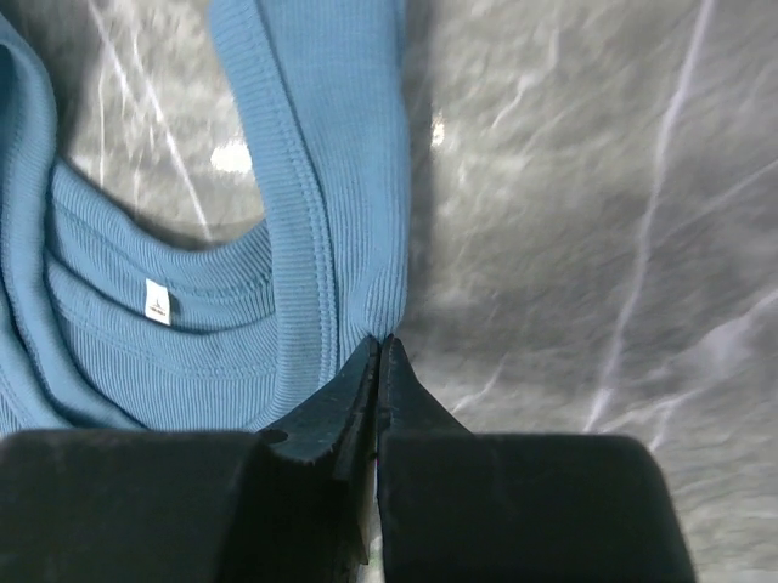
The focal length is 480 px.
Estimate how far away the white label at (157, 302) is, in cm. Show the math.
Physical span: about 1.4 cm
Endpoints: (157, 284), (157, 321)
Span in the image = 321 - 284 = 37 px
Distance from the camera = focal length * physical span / span in the image = 480 * 1.4 / 37 = 18.2 cm
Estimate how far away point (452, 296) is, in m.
0.15
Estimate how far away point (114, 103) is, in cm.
15.6
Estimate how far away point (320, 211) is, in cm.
14.0
